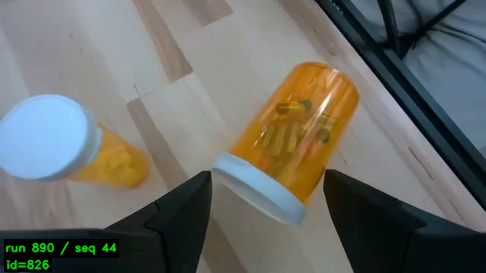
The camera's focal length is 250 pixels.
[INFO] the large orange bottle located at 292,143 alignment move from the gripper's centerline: right: 9 millimetres, then up: 19 millimetres
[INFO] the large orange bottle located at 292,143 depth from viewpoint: 100 millimetres
